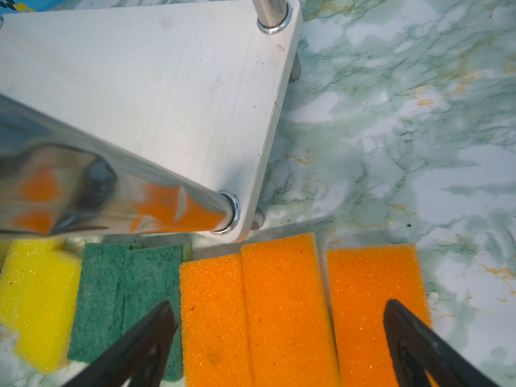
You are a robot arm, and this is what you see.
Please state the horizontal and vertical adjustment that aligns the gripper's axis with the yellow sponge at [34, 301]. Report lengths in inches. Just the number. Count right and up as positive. (-11.7, -5.8)
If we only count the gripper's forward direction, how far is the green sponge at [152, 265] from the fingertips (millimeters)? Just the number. 106
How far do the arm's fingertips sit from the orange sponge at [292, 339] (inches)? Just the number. 4.0
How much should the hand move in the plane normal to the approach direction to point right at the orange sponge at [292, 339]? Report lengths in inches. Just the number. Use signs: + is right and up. (0.5, -3.6)
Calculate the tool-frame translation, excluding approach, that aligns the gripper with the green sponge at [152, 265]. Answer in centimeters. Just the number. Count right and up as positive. (-12.9, -8.1)
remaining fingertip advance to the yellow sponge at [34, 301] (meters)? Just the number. 0.120
